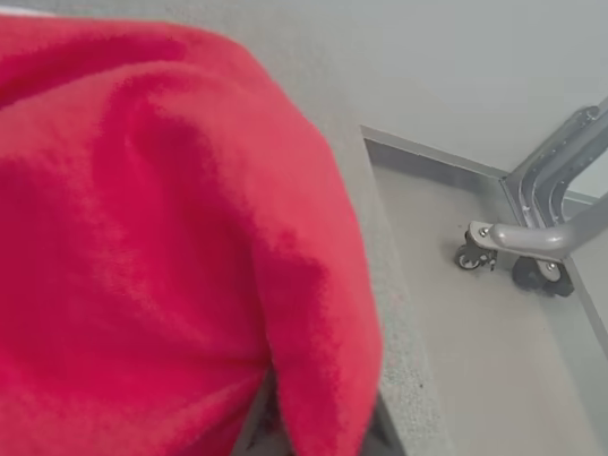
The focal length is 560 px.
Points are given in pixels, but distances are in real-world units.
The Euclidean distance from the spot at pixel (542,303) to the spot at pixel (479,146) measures 269 mm.
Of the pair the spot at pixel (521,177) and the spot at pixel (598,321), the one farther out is the spot at pixel (521,177).
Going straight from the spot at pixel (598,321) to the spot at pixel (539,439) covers 194 mm.
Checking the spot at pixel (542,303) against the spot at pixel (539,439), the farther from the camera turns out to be the spot at pixel (542,303).
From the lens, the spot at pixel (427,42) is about 736 mm away.
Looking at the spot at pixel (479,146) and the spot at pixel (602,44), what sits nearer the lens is the spot at pixel (602,44).
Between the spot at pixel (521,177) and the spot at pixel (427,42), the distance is 335 mm.
